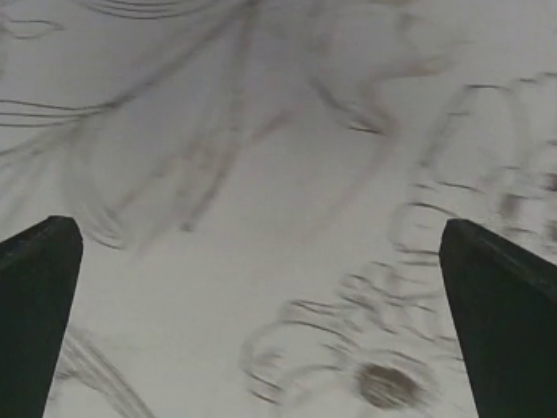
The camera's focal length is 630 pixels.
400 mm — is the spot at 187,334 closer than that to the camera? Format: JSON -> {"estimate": true}
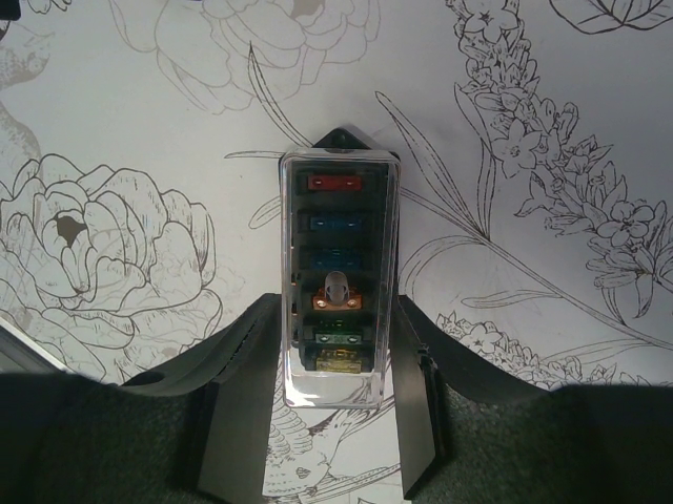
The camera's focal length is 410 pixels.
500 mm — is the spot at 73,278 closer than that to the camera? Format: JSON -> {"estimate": true}
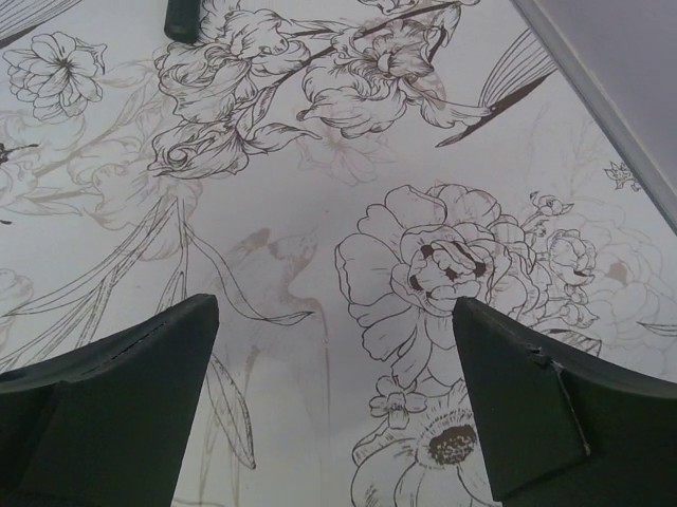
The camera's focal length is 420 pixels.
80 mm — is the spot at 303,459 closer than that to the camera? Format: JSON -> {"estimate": false}
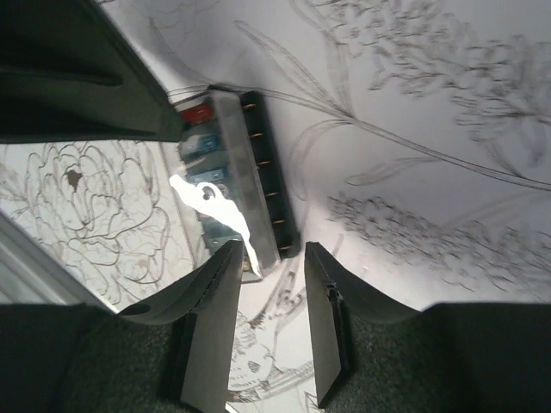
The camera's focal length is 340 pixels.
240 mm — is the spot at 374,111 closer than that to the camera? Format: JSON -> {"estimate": true}
